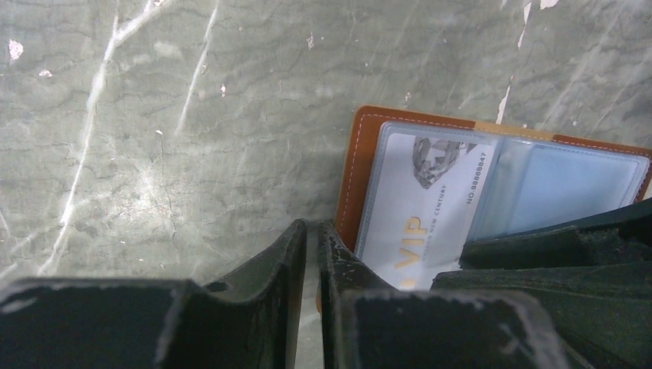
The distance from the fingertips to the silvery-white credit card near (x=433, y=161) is 6.1 cm.
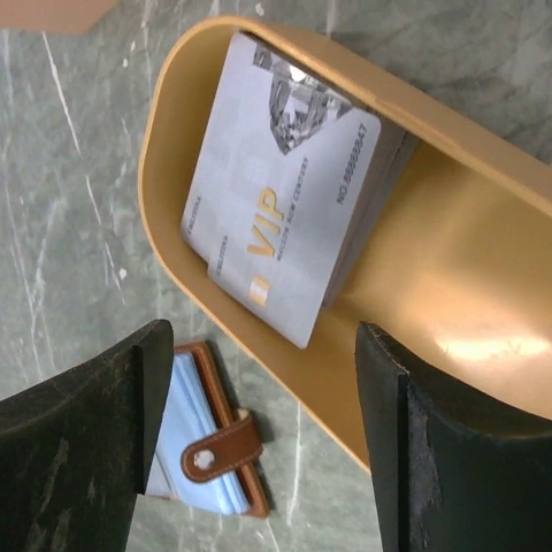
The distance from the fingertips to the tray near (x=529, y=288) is 8.3 cm.
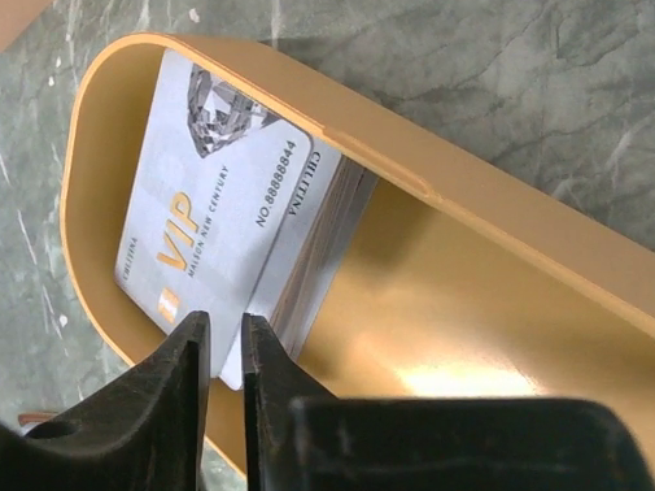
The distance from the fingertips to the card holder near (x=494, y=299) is 6.9 cm.
